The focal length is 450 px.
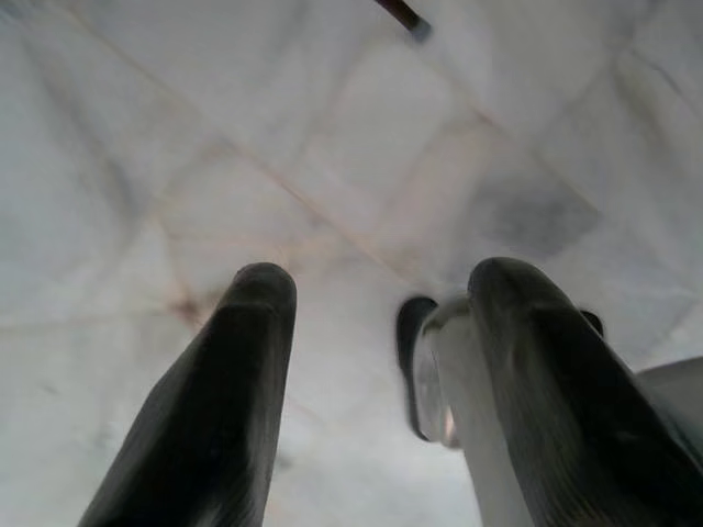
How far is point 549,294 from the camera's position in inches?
3.14

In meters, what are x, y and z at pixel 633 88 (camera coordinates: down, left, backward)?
(-0.236, -0.376, -0.601)

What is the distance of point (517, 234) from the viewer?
2.005 feet

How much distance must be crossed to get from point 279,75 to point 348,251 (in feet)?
0.853

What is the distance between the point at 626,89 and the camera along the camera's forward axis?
601 millimetres

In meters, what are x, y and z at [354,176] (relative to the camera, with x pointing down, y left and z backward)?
(-0.118, 0.002, -0.614)

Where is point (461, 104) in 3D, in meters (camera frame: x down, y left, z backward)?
(-0.214, -0.144, -0.606)

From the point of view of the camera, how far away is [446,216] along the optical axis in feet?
2.017

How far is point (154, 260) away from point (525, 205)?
1.698ft

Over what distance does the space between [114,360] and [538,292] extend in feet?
2.201

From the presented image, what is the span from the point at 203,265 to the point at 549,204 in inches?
18.98

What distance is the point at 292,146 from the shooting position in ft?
2.012

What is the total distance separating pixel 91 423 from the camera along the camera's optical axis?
0.629 meters

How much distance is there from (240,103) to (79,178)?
0.248m

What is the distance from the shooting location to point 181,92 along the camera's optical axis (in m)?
0.613

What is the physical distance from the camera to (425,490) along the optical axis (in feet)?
2.032

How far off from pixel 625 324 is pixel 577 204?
0.584 feet

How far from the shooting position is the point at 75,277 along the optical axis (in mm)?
624
